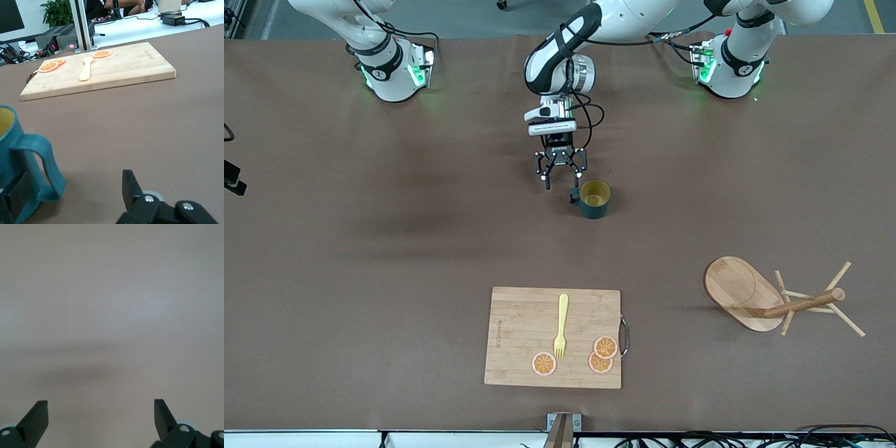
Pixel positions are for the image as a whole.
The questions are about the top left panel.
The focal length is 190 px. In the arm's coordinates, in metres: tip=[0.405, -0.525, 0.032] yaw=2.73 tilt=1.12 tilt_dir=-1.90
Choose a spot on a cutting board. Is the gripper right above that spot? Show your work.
Cutting board: at (125, 71)
Spot straight below the gripper: (85, 209)
Offset right in the image ≈ 0.095 m
Offset up in the image ≈ 0.293 m
Image right, in the arm's axes = (cos(yaw), sin(yaw)) = (cos(2.73), sin(2.73)) = (-0.916, 0.400)
Image up, in the arm's axes = (-sin(yaw), cos(yaw)) = (-0.400, -0.916)
Move = offset right × image right + offset up × image up = 0.095 × (-0.916, 0.400) + 0.293 × (-0.400, -0.916) = (-0.204, -0.230) m
Goal = tip + move = (0.405, -0.525) + (-0.204, -0.230) = (0.201, -0.755) m
Distance to move = √((-0.204)² + (-0.230)²) = 0.307 m
Lined up (within 0.02 m)? 0.307 ≥ 0.02, so no
